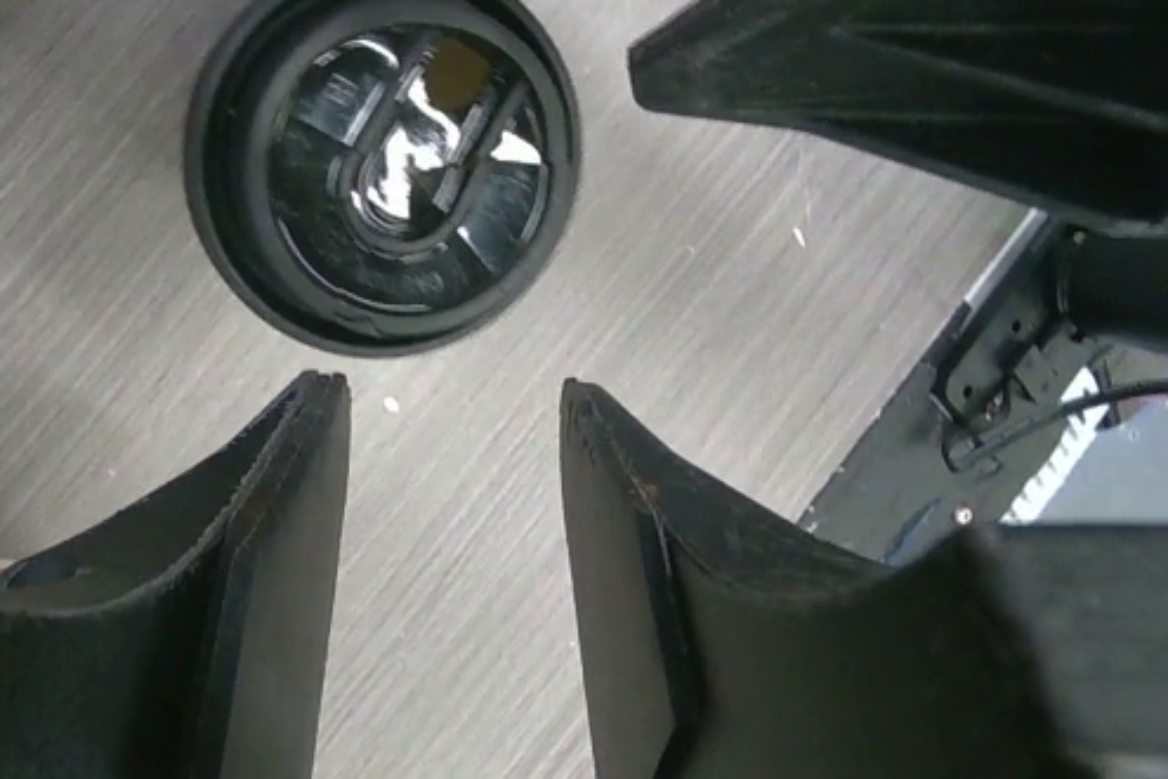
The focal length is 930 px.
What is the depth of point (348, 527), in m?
0.337
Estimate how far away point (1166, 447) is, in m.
0.507
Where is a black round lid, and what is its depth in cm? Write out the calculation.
Position in the image: (383, 138)
Edges: (189, 153), (576, 153)
Span in the image = 576 − 189 = 387 px
True span ≈ 8.2 cm
Depth = focal length × true span ÷ span in the image = 930 × 8.2 ÷ 387 = 19.7 cm
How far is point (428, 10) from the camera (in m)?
0.184
